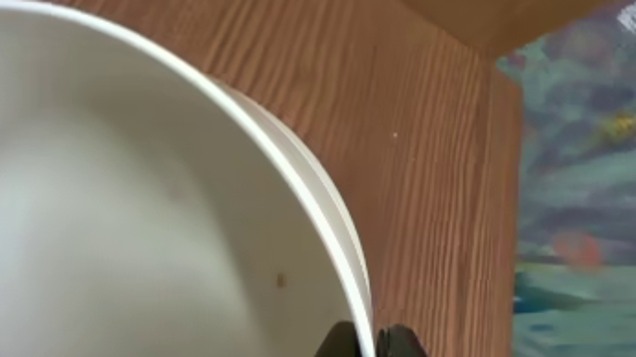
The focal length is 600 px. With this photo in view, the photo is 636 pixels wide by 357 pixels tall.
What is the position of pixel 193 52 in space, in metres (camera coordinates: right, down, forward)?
(-0.070, -0.072, 0.344)

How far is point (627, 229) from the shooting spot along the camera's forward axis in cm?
66.3

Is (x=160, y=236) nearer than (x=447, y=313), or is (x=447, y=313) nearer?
(x=160, y=236)

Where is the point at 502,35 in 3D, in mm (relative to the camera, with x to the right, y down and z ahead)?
(148, -114, 460)

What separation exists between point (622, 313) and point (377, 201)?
63.9 cm

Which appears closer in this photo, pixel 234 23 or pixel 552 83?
pixel 234 23

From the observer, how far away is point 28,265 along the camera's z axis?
0.444 ft

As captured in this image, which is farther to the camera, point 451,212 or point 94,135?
point 451,212

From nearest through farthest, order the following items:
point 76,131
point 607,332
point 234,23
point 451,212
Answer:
point 76,131 → point 234,23 → point 451,212 → point 607,332

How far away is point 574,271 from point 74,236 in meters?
0.757

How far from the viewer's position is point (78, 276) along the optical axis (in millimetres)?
136

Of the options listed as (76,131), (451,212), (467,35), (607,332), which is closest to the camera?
(76,131)

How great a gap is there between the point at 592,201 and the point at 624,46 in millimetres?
237

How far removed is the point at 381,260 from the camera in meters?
0.365

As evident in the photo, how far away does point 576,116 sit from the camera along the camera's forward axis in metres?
0.530

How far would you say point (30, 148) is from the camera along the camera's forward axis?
12.5 cm

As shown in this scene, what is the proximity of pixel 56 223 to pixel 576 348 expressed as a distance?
1.030 metres

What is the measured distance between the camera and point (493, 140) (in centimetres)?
46.1

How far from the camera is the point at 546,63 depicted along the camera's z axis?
48.2cm

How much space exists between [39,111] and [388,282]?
0.894 ft

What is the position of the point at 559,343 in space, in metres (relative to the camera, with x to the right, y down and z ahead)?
(0.408, 0.276, 0.989)

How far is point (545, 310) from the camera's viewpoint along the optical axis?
89.3 centimetres

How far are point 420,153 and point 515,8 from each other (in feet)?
0.448
